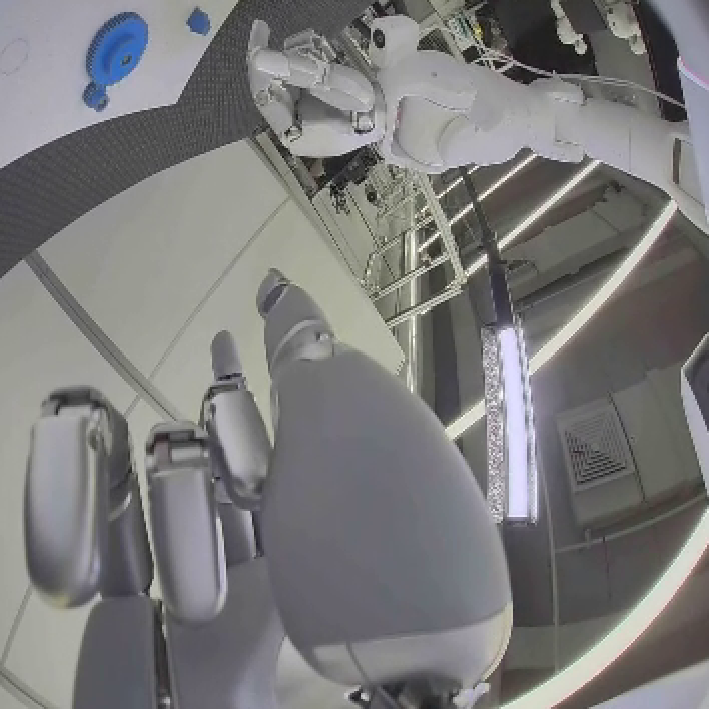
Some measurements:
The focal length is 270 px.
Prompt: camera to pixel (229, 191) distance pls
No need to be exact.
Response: 101 centimeters from the camera.

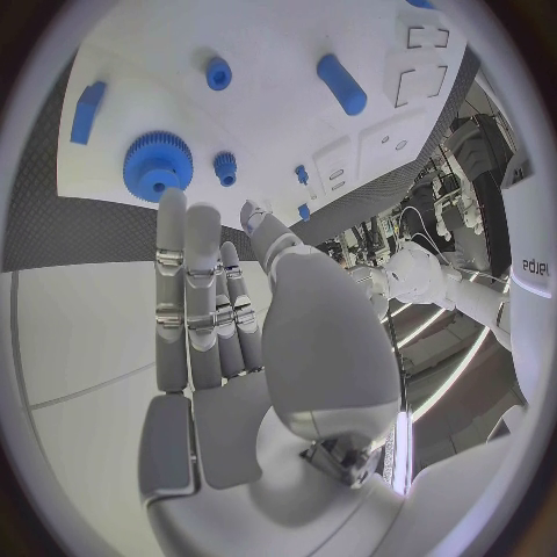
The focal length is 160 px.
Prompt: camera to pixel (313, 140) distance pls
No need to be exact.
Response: 15 centimeters from the camera.

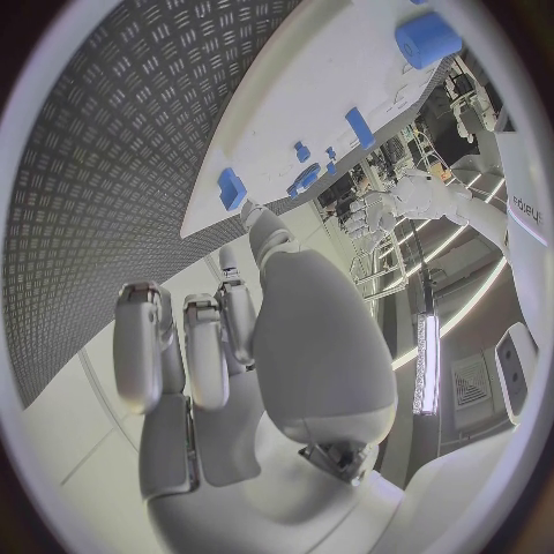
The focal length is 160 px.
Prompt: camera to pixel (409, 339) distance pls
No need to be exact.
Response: 180 centimeters from the camera.

